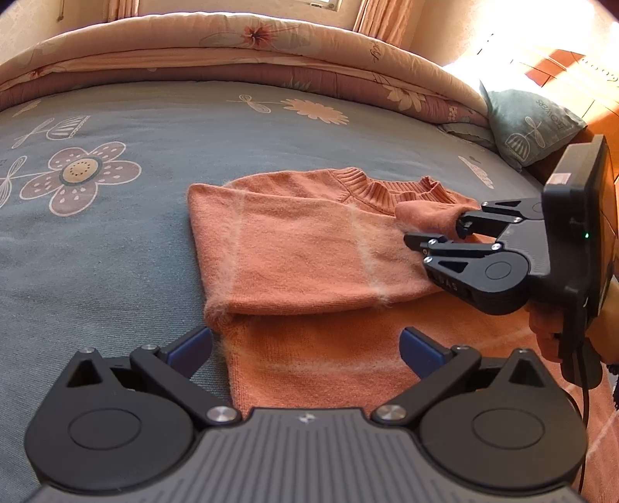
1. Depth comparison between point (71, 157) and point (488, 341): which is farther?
Point (71, 157)
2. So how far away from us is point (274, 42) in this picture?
~57.4 cm
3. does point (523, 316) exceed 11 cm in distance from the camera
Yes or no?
Yes
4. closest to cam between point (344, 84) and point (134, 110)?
Point (134, 110)
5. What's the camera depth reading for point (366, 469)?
~4.3 cm
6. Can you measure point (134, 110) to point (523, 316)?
~67.2 cm
